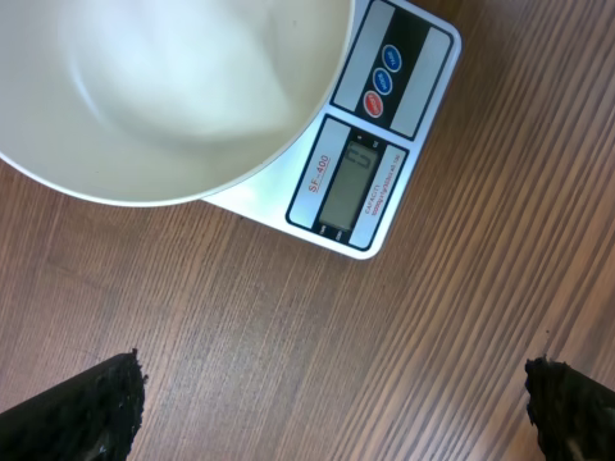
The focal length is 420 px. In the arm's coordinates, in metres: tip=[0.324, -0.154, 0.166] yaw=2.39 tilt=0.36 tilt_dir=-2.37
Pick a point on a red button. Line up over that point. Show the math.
Red button: pixel (374, 106)
Going straight down, the gripper lands at: (339, 258)
Gap right in the image ~ 0.019 m
Gap up in the image ~ 0.094 m
Image right, in the arm's axes = (cos(yaw), sin(yaw)) = (cos(2.39), sin(2.39)) = (-0.731, 0.683)
Image up, in the arm's axes = (-sin(yaw), cos(yaw)) = (-0.683, -0.731)
Move = gap right * image right + gap up * image up = 0.019 * (-0.731, 0.683) + 0.094 * (-0.683, -0.731) = (-0.078, -0.056) m
Goal = tip + move = (0.324, -0.154) + (-0.078, -0.056) = (0.246, -0.210) m
Distance to move = sqrt((-0.078)**2 + (-0.056)**2) = 0.096 m
Lined up already (within 0.02 m)? 0.096 >= 0.02, so no
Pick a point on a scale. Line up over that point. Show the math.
Scale: pixel (326, 194)
Going straight down, the gripper lands at: (339, 258)
Gap right in the image ~ -0.009 m
Gap up in the image ~ 0.042 m
Image right, in the arm's axes = (cos(yaw), sin(yaw)) = (cos(2.39), sin(2.39)) = (-0.731, 0.683)
Image up, in the arm's axes = (-sin(yaw), cos(yaw)) = (-0.683, -0.731)
Move = gap right * image right + gap up * image up = -0.009 * (-0.731, 0.683) + 0.042 * (-0.683, -0.731) = (-0.022, -0.037) m
Goal = tip + move = (0.324, -0.154) + (-0.022, -0.037) = (0.302, -0.191) m
Distance to move = sqrt((-0.022)**2 + (-0.037)**2) = 0.043 m
Lined up already (within 0.02 m)? 0.043 >= 0.02, so no
